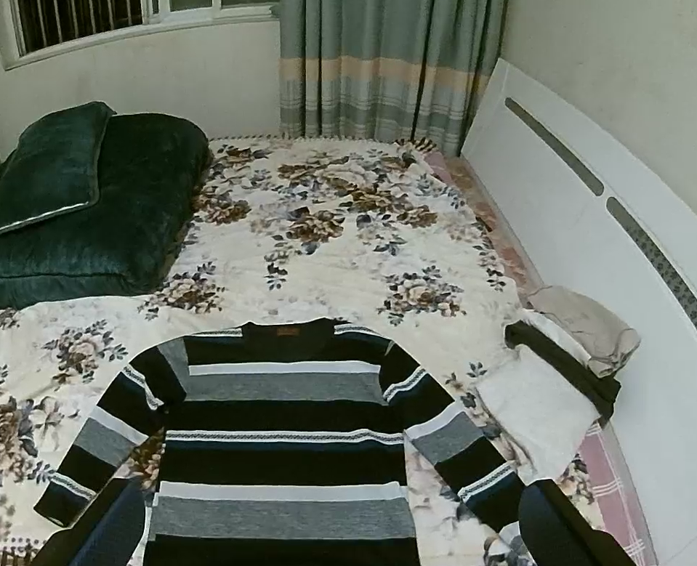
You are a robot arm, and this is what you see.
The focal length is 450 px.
* **camera-to-pixel 538,253 distance:** 1.37 m.
* **distance between pixel 224,122 and pixel 20,152:** 1.03 m.
* **camera-to-pixel 501,328 distance:** 1.12 m.
* **pixel 394,166 to pixel 167,265 dist:** 0.97 m.
* **nearest pick (pixel 677,506, pixel 20,152):** Pixel 677,506.
* **pixel 167,265 z distance from camera:** 1.23 m.
* **pixel 394,166 depth (from camera):** 1.74 m.
